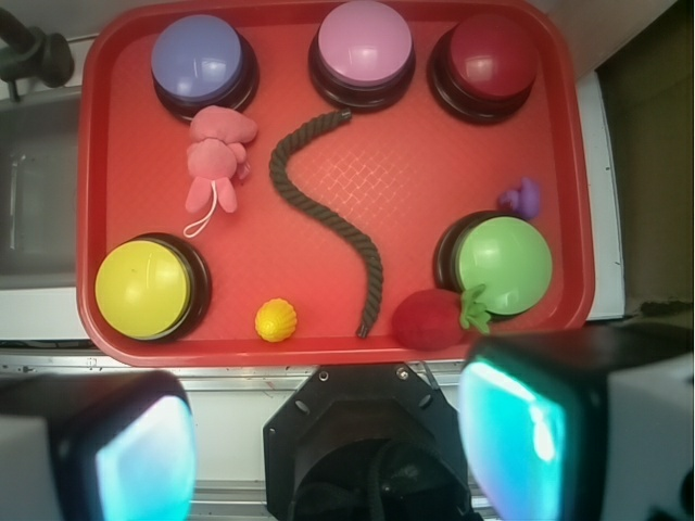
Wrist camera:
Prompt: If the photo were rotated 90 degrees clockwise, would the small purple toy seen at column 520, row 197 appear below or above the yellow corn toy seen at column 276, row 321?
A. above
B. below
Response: B.

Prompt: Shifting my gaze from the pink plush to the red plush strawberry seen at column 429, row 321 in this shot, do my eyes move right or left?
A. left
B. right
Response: B.

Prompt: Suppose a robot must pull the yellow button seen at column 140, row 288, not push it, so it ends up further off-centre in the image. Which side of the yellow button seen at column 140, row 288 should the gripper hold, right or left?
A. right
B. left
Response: B.

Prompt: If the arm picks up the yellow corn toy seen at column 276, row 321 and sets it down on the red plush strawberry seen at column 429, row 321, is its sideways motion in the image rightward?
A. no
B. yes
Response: B.

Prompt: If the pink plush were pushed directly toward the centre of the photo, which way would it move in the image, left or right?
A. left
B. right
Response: B.

